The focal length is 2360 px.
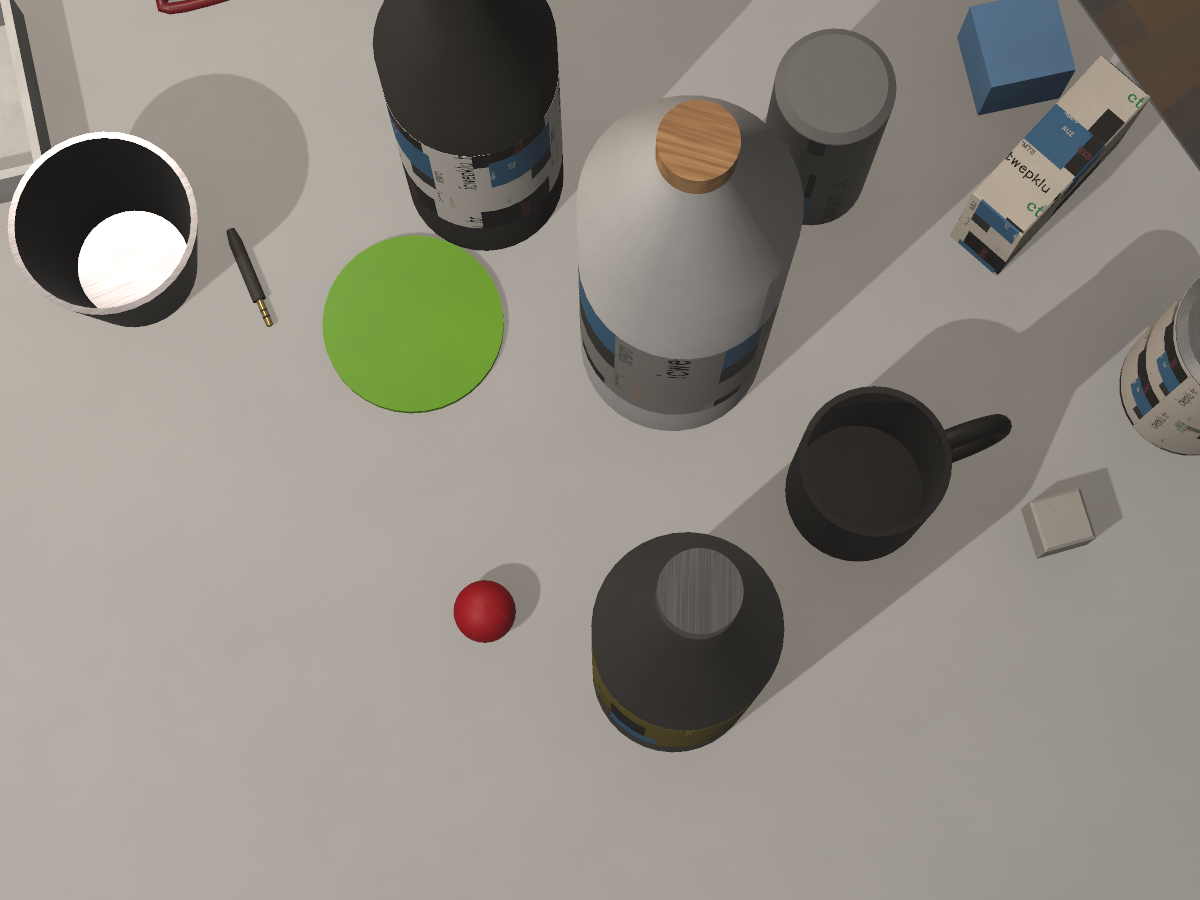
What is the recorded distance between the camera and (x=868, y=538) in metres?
1.05

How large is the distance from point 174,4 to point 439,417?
0.25m

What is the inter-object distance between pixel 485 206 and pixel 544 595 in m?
0.19

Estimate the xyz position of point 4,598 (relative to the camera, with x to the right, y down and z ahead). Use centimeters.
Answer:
(-28.2, 7.0, 111.8)

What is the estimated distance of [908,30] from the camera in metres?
1.17

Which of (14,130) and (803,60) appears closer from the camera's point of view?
(803,60)

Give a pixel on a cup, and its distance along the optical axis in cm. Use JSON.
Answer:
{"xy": [107, 229], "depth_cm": 114.7}

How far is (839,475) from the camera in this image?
3.690 ft

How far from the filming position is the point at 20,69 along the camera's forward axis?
3.710 ft

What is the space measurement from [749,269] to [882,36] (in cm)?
31.9

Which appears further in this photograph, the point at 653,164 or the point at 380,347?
the point at 380,347

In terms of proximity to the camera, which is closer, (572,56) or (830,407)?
(830,407)

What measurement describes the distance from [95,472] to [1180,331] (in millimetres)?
507

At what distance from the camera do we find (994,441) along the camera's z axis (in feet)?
3.59

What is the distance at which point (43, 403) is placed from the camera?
113.5 cm

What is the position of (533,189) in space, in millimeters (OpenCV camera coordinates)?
(-30, -119, 1081)

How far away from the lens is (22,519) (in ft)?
3.69

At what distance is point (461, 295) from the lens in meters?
1.14
